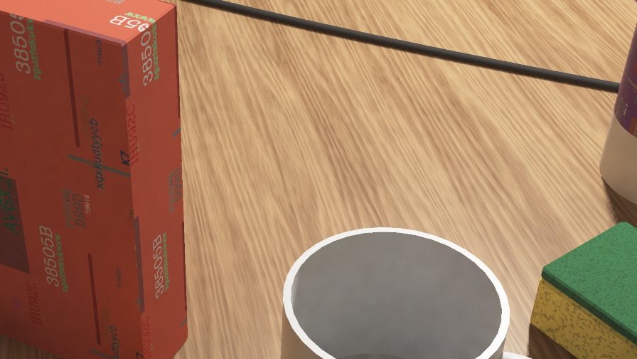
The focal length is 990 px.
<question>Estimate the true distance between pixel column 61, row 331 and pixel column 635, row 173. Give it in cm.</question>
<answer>32.8 cm</answer>
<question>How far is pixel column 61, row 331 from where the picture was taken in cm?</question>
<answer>44.1 cm</answer>
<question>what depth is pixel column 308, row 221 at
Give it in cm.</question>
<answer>54.4 cm</answer>
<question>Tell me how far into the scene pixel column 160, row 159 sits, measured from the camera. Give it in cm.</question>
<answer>38.9 cm</answer>
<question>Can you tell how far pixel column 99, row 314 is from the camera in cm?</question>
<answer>42.3 cm</answer>
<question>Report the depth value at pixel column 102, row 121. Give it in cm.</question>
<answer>36.1 cm</answer>
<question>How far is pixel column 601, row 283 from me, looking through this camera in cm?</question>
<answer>45.9 cm</answer>
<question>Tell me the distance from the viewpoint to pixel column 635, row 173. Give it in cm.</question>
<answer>56.5 cm</answer>
